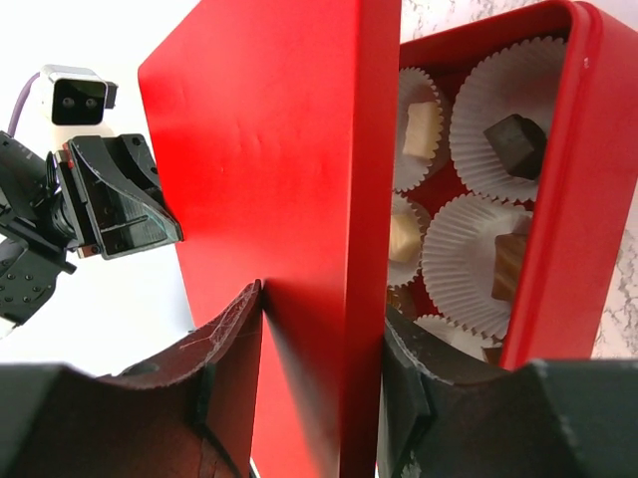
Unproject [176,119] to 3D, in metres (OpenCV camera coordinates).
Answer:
(-0.082, -0.070, 0.227)

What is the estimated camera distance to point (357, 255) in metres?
0.09

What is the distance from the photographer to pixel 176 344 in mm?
91

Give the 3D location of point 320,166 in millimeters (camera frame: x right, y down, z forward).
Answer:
(1, -18, 93)

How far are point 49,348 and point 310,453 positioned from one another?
80.6 centimetres

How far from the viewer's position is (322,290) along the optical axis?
0.10 metres

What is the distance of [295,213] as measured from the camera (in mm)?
109

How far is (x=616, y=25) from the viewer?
0.417ft

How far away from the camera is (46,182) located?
35.6cm

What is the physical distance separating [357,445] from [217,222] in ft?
0.39

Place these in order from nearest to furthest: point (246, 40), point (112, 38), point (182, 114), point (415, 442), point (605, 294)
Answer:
1. point (415, 442)
2. point (246, 40)
3. point (605, 294)
4. point (182, 114)
5. point (112, 38)

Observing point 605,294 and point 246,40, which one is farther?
point 605,294

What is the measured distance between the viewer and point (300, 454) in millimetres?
134

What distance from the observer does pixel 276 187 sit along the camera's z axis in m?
0.12

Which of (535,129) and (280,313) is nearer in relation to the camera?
(280,313)

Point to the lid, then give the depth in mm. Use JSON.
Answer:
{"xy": [269, 149], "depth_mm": 118}

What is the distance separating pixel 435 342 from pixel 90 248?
31.0cm

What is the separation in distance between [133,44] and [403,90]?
0.61 metres
